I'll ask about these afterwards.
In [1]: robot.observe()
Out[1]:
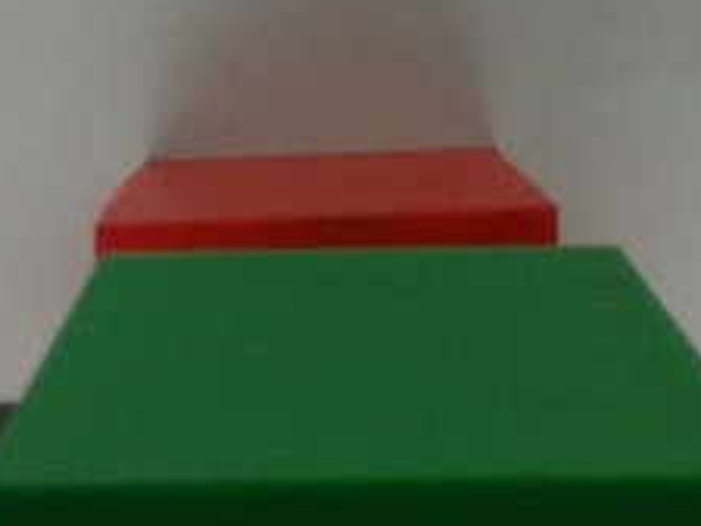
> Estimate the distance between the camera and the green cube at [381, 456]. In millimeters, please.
96 millimeters
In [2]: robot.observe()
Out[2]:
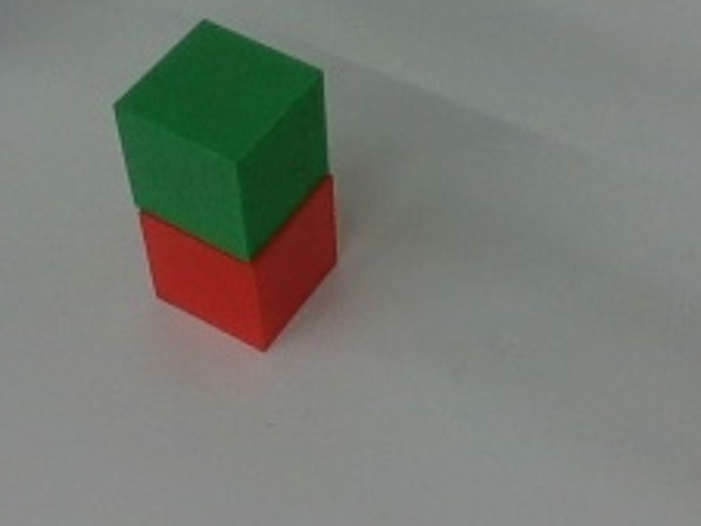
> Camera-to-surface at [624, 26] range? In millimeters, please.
625 millimeters
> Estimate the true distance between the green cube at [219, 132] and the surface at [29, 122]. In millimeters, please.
173 millimeters
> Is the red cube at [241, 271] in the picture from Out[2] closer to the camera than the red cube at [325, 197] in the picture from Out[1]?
No
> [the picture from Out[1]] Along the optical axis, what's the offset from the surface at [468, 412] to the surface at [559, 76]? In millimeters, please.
91 millimeters
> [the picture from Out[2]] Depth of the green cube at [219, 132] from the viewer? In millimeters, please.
439 millimeters
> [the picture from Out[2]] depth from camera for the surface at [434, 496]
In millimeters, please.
476 millimeters
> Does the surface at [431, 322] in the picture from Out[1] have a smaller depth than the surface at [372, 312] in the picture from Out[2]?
Yes
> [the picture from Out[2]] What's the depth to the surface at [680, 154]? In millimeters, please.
576 millimeters
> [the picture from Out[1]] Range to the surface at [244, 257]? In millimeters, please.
143 millimeters
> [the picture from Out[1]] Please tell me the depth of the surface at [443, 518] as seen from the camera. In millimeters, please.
93 millimeters
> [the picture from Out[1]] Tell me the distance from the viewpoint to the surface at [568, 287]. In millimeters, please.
140 millimeters
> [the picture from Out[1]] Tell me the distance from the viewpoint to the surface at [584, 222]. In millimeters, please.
197 millimeters
